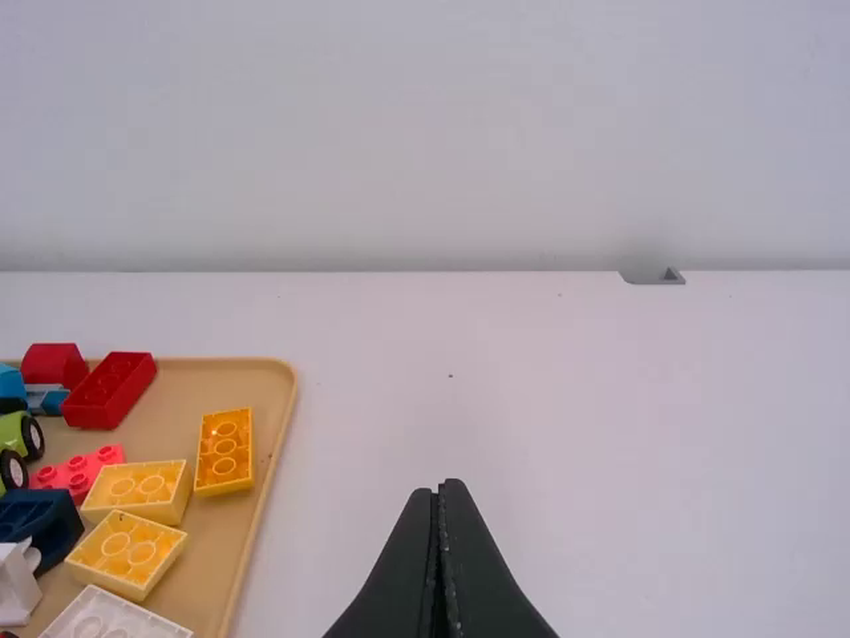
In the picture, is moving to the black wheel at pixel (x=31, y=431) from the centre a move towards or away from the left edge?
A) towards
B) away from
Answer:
A)
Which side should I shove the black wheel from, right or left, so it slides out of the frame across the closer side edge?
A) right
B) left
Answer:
A)
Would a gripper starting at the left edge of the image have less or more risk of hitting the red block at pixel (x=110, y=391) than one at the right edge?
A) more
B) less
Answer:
A)
